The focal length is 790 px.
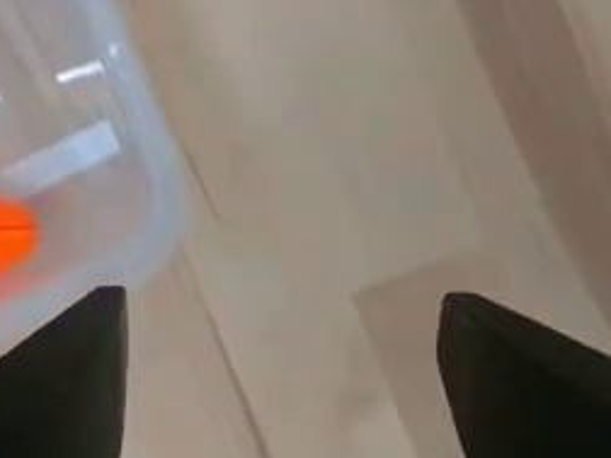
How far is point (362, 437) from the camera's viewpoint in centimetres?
27.6

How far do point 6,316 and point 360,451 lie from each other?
0.131 m

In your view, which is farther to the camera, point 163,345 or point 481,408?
point 163,345

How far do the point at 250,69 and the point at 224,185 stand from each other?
0.039m

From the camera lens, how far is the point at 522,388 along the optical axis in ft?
0.299

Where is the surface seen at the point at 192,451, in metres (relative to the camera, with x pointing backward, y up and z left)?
(-0.277, -0.078, 0.040)

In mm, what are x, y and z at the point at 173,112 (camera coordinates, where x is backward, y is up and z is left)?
(-257, 38, 44)

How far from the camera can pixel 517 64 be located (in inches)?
10.04

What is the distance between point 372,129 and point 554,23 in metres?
0.064

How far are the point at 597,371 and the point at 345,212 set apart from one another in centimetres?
17.9

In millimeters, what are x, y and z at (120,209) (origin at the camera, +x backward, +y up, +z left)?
(-263, 7, 63)

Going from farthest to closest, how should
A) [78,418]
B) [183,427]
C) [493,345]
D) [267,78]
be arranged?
1. [183,427]
2. [267,78]
3. [493,345]
4. [78,418]

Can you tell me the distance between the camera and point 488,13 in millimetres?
252

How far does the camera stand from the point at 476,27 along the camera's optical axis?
25.3 centimetres

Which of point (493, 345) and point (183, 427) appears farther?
point (183, 427)

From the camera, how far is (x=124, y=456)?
27.8 centimetres

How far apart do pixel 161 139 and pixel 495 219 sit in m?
0.117

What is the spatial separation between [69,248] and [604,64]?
0.182 m

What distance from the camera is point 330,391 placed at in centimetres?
27.3

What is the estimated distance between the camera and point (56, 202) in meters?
0.262

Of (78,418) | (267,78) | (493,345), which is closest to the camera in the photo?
(78,418)

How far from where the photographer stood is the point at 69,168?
0.852 feet

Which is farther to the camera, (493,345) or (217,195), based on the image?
(217,195)
